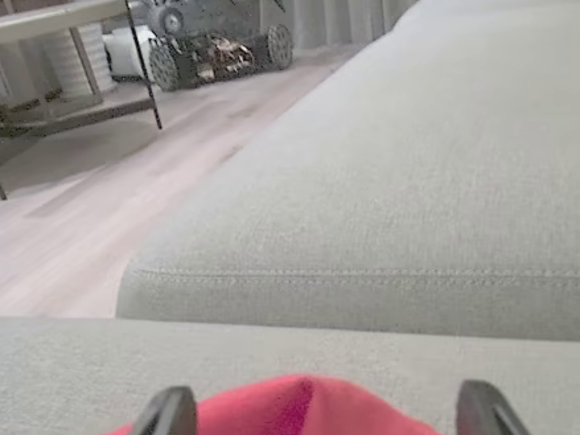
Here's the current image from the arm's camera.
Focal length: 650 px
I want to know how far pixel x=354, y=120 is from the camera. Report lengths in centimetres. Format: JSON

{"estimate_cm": 74.7}

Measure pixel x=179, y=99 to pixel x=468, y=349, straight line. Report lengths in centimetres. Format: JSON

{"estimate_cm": 291.3}

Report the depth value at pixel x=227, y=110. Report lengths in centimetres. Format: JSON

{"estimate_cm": 272.4}

